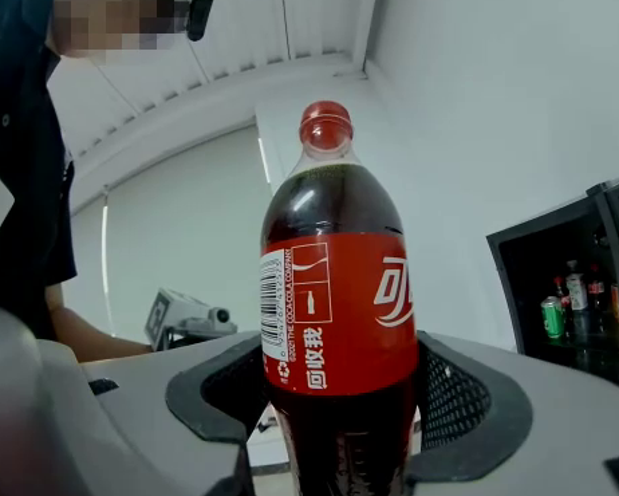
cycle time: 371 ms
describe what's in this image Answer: A cola bottle with a red cap and label stands upright between dark gripper pads in a white room, with a person at the left and a black unit holding drinks at the right.
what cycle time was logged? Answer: The logged cycle time was 371 ms.
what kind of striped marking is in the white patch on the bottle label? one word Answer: barcode
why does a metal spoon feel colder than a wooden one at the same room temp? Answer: Metal conducts heat away from your hand faster than wood does.
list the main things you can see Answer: cola bottle, gripper, person, black shelf unit, cans and bottles
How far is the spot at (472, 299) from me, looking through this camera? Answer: 1.0 meters
